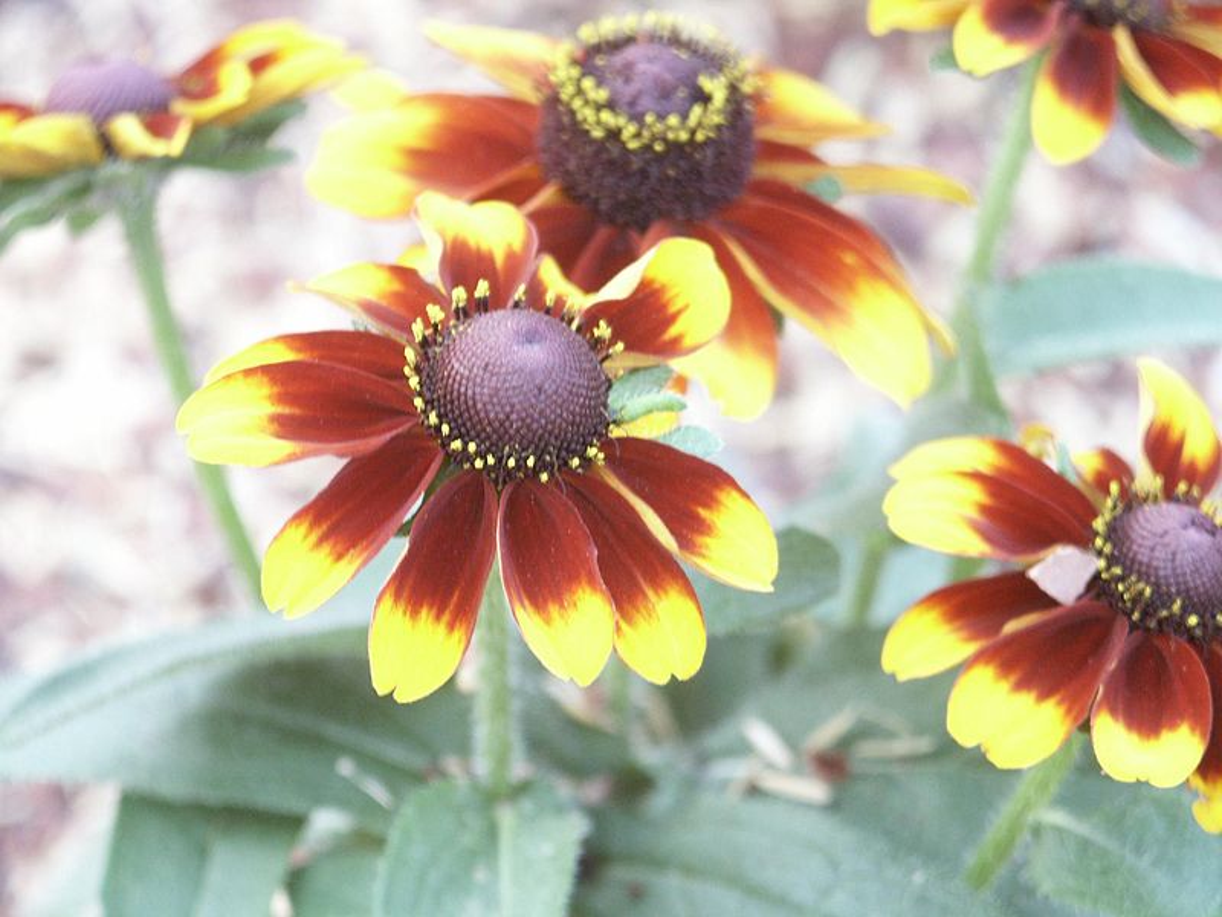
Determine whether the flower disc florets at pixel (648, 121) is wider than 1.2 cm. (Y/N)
Y

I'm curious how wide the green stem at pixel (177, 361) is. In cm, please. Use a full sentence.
To fit around the green stem at pixel (177, 361), the fingers should spread 0.3 cm.

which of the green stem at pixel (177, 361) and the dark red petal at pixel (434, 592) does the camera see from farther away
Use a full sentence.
Between the dark red petal at pixel (434, 592) and the green stem at pixel (177, 361), the one that lies farther from the camera is the green stem.

